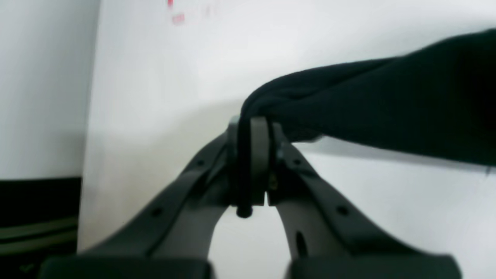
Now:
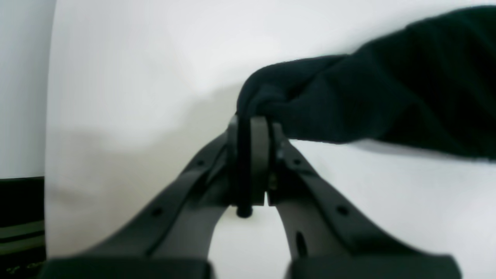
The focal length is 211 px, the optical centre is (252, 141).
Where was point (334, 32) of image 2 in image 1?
[360, 53]
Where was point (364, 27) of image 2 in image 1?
[388, 49]
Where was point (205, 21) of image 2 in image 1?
[236, 39]
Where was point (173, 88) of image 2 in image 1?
[204, 99]
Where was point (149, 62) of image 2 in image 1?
[182, 75]
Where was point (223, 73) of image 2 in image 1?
[252, 87]
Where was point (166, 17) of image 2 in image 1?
[199, 35]
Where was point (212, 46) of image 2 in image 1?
[242, 62]
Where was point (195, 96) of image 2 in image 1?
[225, 107]
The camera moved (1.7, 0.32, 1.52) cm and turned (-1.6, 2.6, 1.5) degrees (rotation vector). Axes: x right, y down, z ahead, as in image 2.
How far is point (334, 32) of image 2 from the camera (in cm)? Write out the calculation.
Match in image 1: (360, 53)
Lens distortion: small
Corrected for the turn = (360, 53) rotated by (1.6, -2.6, -1.5) degrees = (347, 45)
Disparity in x = 347 - 334 = 13 px
Pixels from centre = 347 - 252 = 95 px
Depth = (focal length * move right - pixels from centre * move ahead) / disparity = (211 * 1.7 - 95 * 1.52) / 13 = (358.7 - 144.4) / 13 = 214.3 / 13 = 16.5 cm
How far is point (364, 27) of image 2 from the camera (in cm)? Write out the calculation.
Match in image 1: (388, 49)
Lens distortion: small
Corrected for the turn = (388, 49) rotated by (1.6, -2.6, -1.5) degrees = (374, 41)
Disparity in y = 41 - 27 = 14 px
Pixels from centre = 41 - 141 = -100 px
Depth = (focal length * move down - pixels from centre * move ahead) / disparity = (211 * 0.32 - (-100) * 1.52) / 14 = (67.52 - (-152)) / 14 = 219.52 / 14 = 15.7 cm
